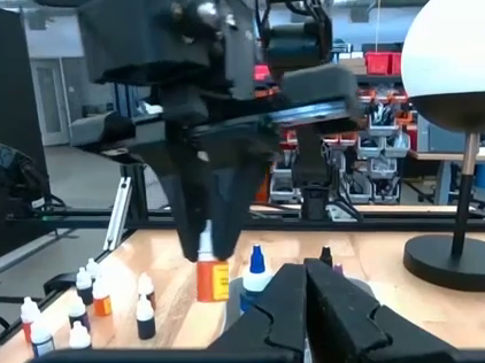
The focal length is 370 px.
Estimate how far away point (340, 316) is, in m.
0.071
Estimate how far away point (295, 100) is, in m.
0.181
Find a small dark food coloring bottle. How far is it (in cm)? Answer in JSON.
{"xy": [144, 311], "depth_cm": 39.8}
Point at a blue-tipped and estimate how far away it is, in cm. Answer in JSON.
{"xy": [256, 256], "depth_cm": 32.8}
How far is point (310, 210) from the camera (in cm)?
73.6
